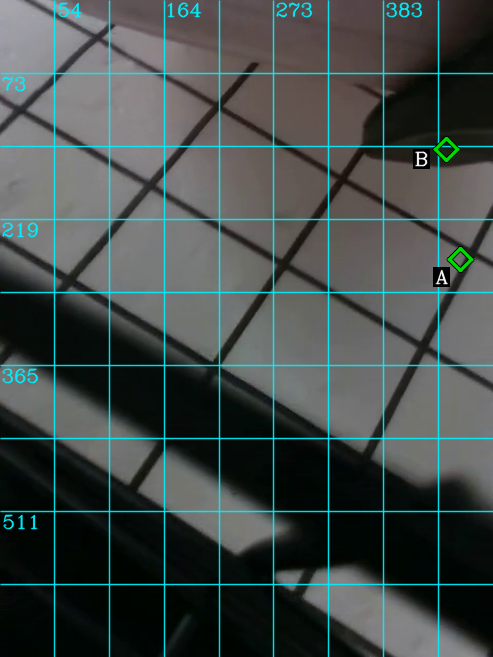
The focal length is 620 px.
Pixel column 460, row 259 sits 25 cm from the camera.
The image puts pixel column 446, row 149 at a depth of 9 cm.
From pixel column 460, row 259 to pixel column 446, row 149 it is 17 cm.
